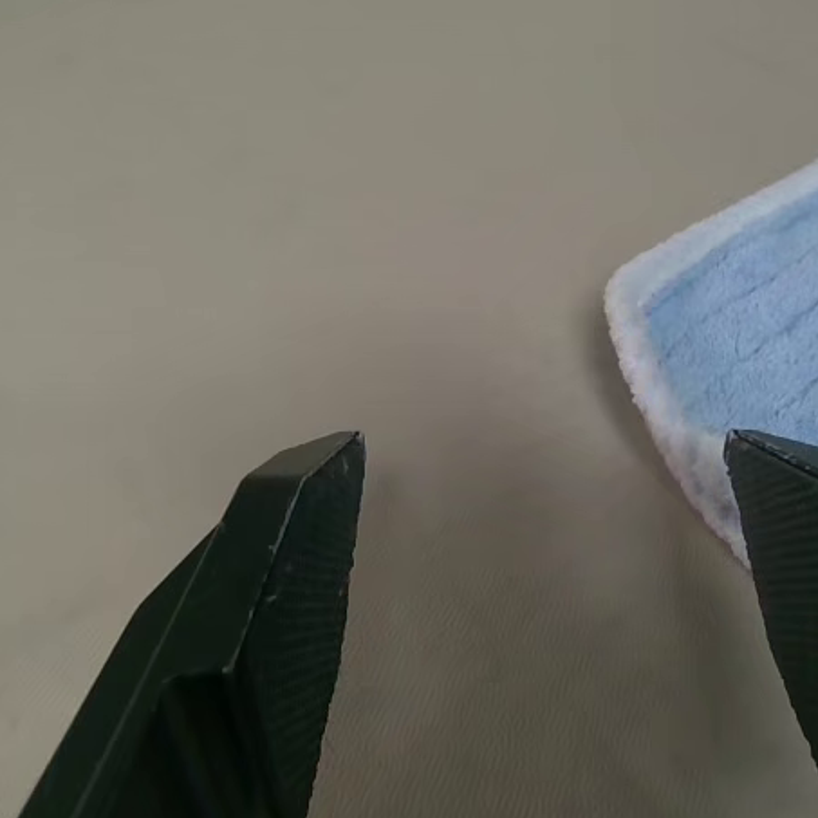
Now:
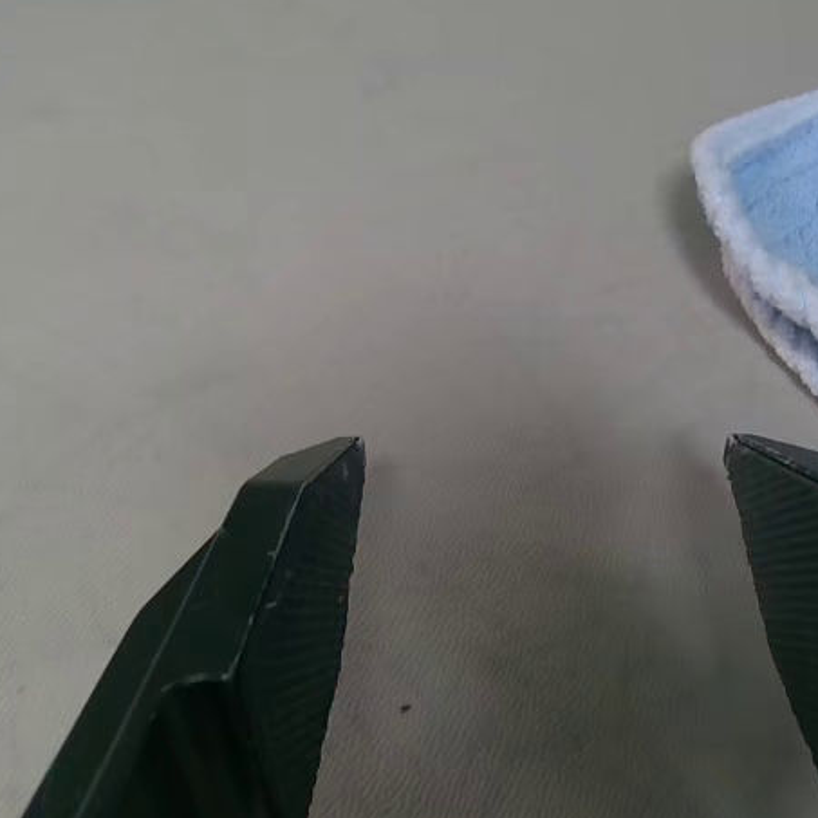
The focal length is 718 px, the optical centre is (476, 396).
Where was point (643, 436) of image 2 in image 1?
[564, 632]
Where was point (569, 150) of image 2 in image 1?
[478, 286]
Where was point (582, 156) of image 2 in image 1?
[491, 291]
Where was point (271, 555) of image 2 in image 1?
on the gripper
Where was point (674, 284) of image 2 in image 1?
[593, 438]
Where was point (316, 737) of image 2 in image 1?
on the gripper
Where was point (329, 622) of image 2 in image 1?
on the gripper
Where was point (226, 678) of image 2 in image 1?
on the gripper
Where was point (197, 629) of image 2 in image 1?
on the gripper
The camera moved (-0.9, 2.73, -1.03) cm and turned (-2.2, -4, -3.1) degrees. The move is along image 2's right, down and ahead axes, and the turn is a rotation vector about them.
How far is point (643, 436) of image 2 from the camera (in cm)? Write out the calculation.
In image 1: (564, 632)
Lens distortion: small
With the camera's turn undone = (564, 632) rotated by (2.2, 4, 3.1) degrees = (602, 610)
Parallax in y = 610 - 436 = 174 px
Pixels from centre = 610 - 396 = 214 px
Depth = (focal length * move down - pixels from centre * move ahead) / parallax = (718 * 2.73 - 214 * (-1.03)) / 174 = (1960.14 - (-220.42)) / 174 = 2180.56 / 174 = 12.5 cm
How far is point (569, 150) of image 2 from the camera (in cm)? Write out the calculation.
In image 1: (478, 286)
Lens distortion: small
With the camera's turn undone = (478, 286) rotated by (2.2, 4, 3.1) degrees = (535, 259)
Parallax in y = 259 - 150 = 109 px
Pixels from centre = 259 - 396 = -137 px
Depth = (focal length * move down - pixels from centre * move ahead) / parallax = (718 * 2.73 - (-137) * (-1.03)) / 109 = (1960.14 - 141.11) / 109 = 1819.03 / 109 = 16.7 cm
